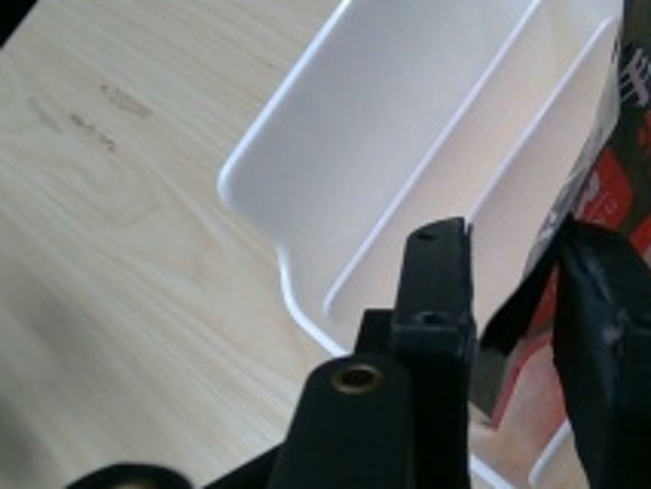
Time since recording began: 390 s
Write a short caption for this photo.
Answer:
Robot gripper at work over a tabletop
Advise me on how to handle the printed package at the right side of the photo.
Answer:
Grip it gently but securely so that it isn't crushed, and keep it clear of the divider walls beside it.
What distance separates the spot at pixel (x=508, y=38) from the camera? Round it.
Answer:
21 cm
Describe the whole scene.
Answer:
A black gripper reaches over a white plastic container with raised dividers, which sits on a light wood-grain surface. At the right, a dark package with red and white printing is between or close to the gripper's fingers. The view is tilted and a little blurry.
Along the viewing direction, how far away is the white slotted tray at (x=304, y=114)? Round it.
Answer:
21 cm
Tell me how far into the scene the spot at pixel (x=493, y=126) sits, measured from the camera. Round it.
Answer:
21 cm
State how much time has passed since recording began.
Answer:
390 seconds have passed since recording began.
